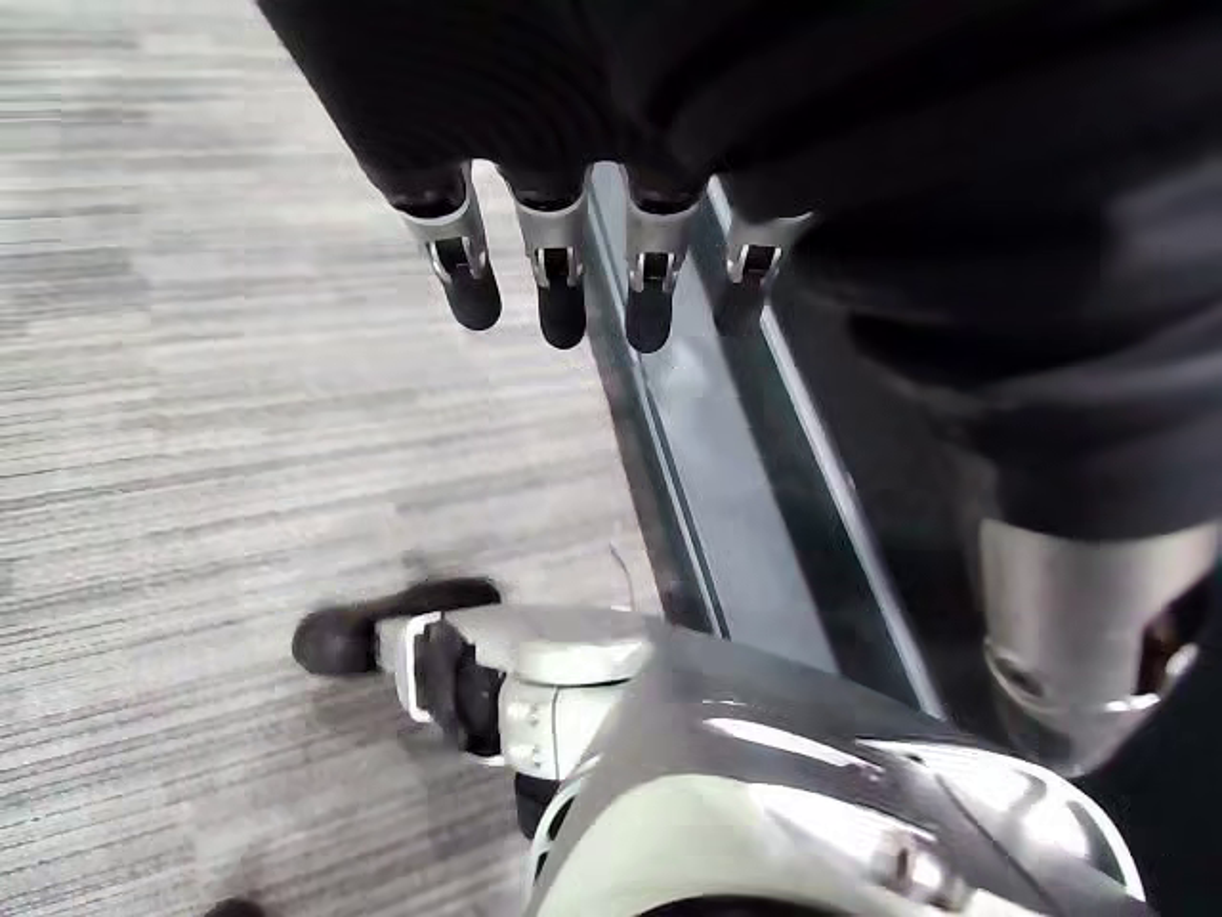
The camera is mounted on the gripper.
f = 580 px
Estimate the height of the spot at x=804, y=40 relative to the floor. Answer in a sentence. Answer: Relative to the floor, the height of the spot at x=804, y=40 is 58.7 cm.
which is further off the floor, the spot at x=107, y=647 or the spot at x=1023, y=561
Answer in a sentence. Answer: The one that's higher is the spot at x=1023, y=561.
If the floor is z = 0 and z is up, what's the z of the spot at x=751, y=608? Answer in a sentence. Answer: Relative to the floor, the height of the spot at x=751, y=608 is 13.8 cm.
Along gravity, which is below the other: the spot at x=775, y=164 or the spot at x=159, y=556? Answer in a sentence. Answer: Of the spot at x=775, y=164 and the spot at x=159, y=556, the spot at x=159, y=556 is lower.
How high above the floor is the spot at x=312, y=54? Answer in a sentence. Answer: Relative to the floor, the height of the spot at x=312, y=54 is 55.9 cm.
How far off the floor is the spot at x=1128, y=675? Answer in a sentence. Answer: Relative to the floor, the height of the spot at x=1128, y=675 is 54.6 cm.
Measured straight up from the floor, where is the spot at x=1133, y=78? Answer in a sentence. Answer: The spot at x=1133, y=78 is 59.8 cm above the floor.
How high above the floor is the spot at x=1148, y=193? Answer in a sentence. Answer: Relative to the floor, the height of the spot at x=1148, y=193 is 59.2 cm.
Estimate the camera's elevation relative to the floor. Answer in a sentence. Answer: The camera is 61.6 cm above the floor.
